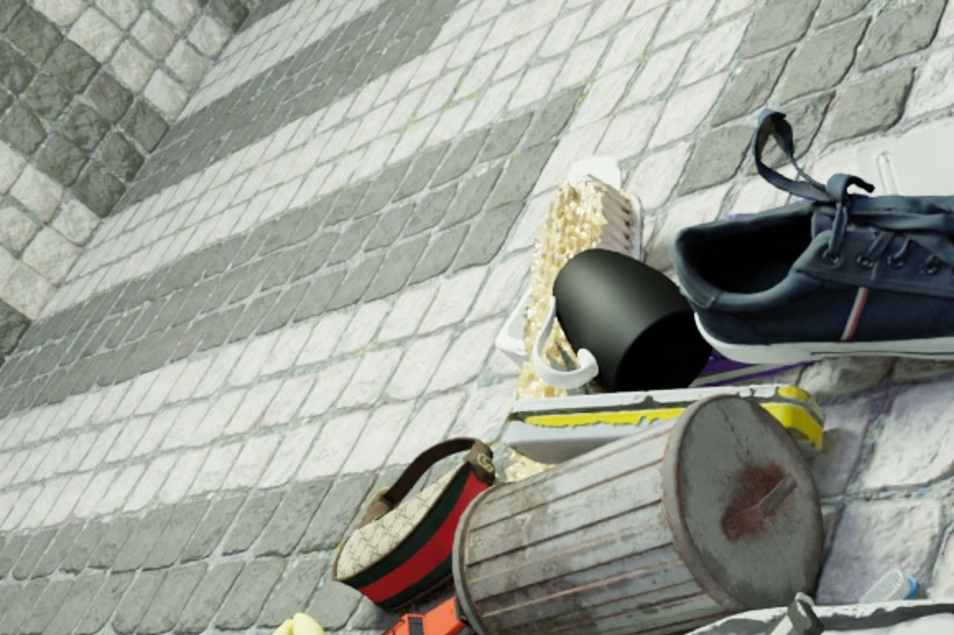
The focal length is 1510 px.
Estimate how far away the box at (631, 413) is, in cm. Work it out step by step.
Edges: (502, 431), (823, 415)
Actual size across the line of sight ~ 20.6 cm
Size in the image = sqrt((823 - 502)**2 + (431 - 415)**2) = 321 px
Distance from the camera = focal length * actual size / size in the image = 1510 * 20.6 / 321 = 96.9 cm
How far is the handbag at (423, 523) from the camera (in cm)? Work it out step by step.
Edges: (473, 438), (371, 601)
Actual size across the line of sight ~ 15.3 cm
Size in the image = sqrt((473 - 371)**2 + (601 - 438)**2) = 192 px
Distance from the camera = focal length * actual size / size in the image = 1510 * 15.3 / 192 = 120.3 cm
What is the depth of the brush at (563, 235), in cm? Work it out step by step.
Edges: (617, 162), (503, 469)
Actual size across the line of sight ~ 24.1 cm
Size in the image = sqrt((617 - 503)**2 + (469 - 162)**2) = 327 px
Distance from the camera = focal length * actual size / size in the image = 1510 * 24.1 / 327 = 111.3 cm
